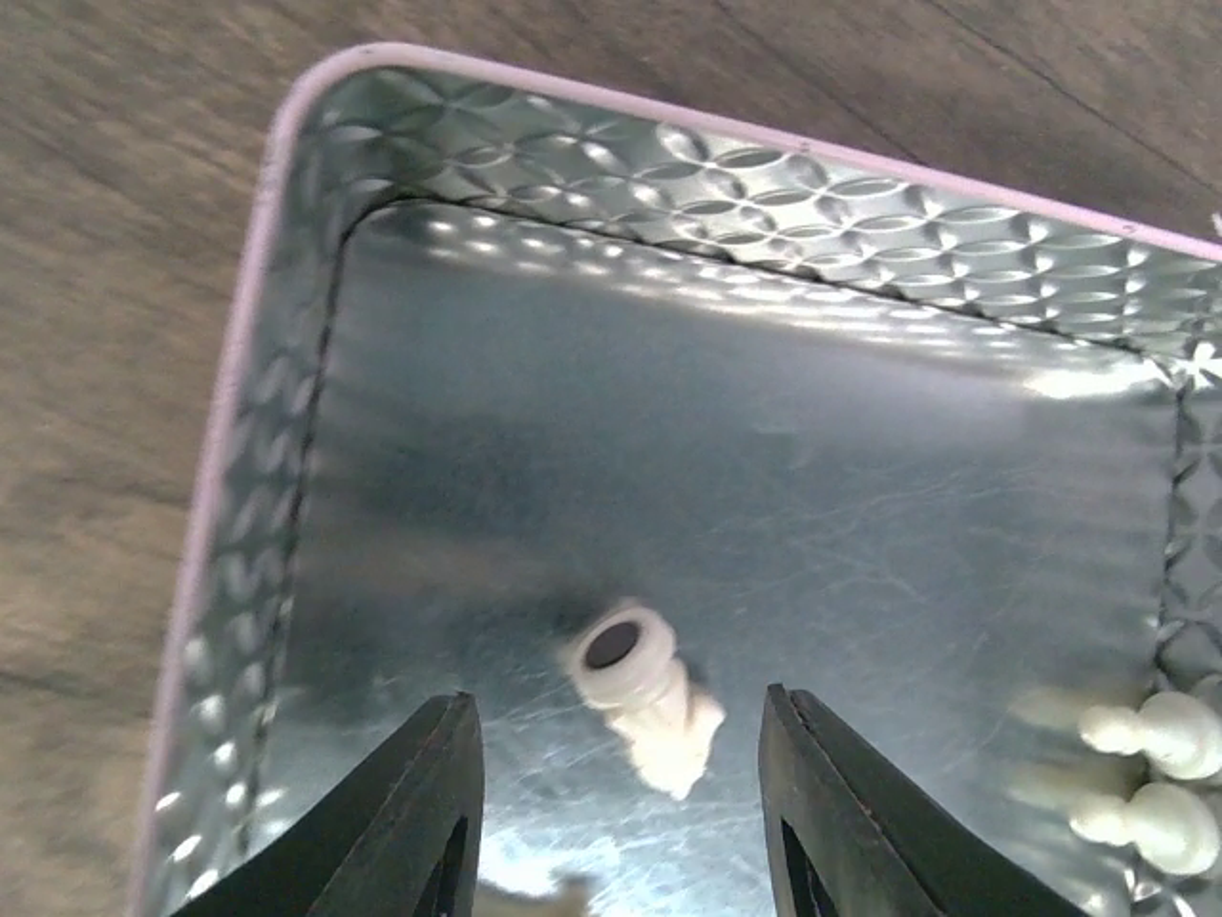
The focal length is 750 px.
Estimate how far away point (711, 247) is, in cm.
13.2
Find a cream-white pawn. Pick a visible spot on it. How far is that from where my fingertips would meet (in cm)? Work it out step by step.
Where the fingertips would meet: pixel (623, 737), depth ≈ 9.5 cm
Cream-white pawn: pixel (1169, 822), depth ≈ 13.9 cm
Forward = object depth − fingertip depth = 13.9 − 9.5 = 4.4 cm
Right of the fingertips ≈ 10.3 cm
Down from the fingertips ≈ 3.2 cm
Straight-line distance = √(forward² + right² + down²) = √(4.4² + 10.3² + 3.2²) = 11.6 cm
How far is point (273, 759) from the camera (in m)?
0.120
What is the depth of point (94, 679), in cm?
11.8
